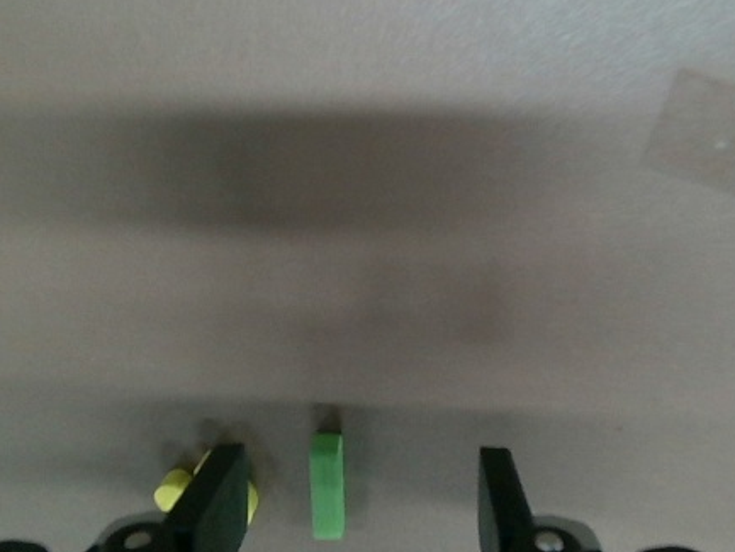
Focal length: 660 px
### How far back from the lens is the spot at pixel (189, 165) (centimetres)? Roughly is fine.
17 centimetres

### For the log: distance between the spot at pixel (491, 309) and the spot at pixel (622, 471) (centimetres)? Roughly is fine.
6 centimetres

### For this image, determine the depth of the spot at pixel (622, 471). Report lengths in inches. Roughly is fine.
7 inches

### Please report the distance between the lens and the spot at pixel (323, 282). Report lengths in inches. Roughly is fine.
7 inches

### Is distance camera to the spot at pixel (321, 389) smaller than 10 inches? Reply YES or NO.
YES

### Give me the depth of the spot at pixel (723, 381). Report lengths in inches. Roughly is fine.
7 inches

